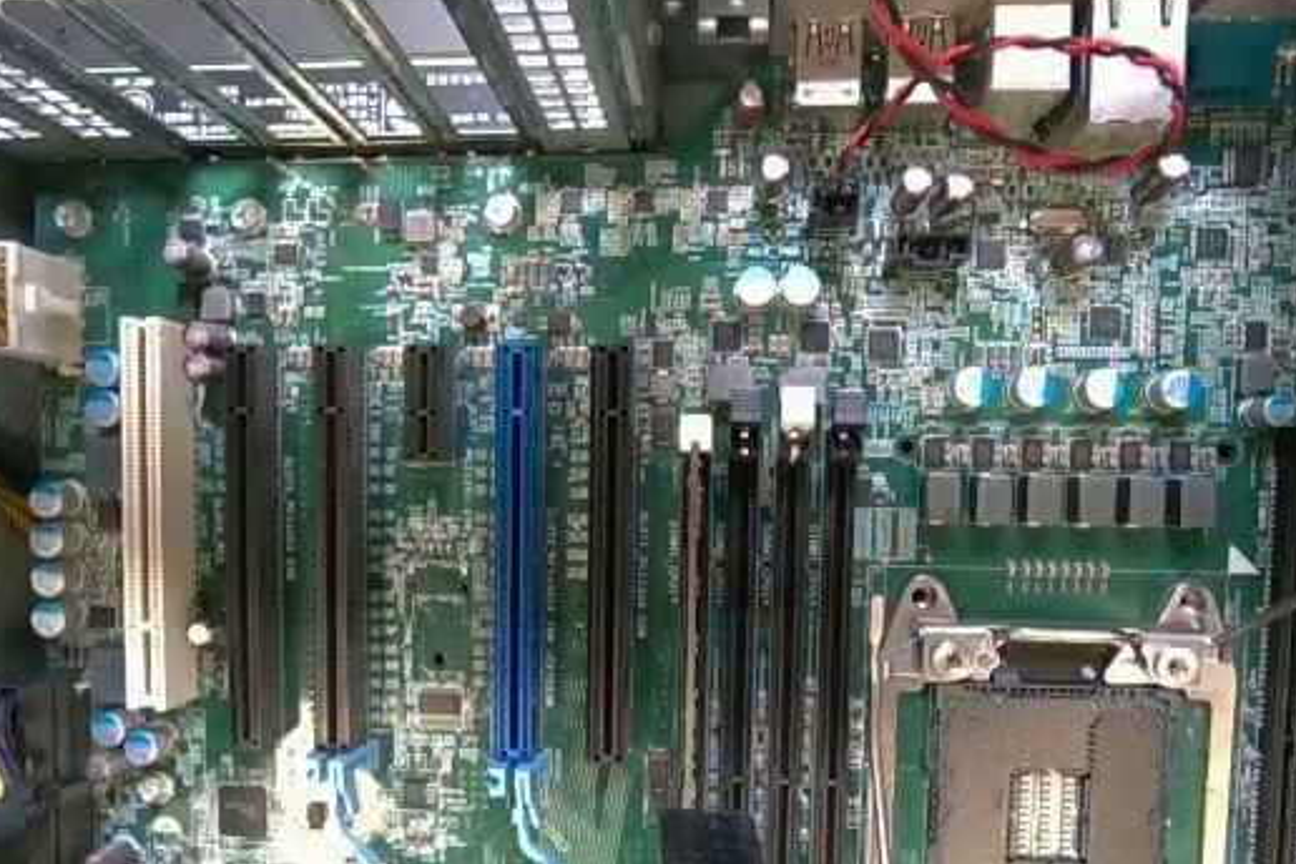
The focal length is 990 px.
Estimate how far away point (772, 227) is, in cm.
21.0
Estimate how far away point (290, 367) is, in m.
0.220
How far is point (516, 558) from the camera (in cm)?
21.3
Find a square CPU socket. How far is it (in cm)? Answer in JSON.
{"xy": [1048, 787], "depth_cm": 21.2}
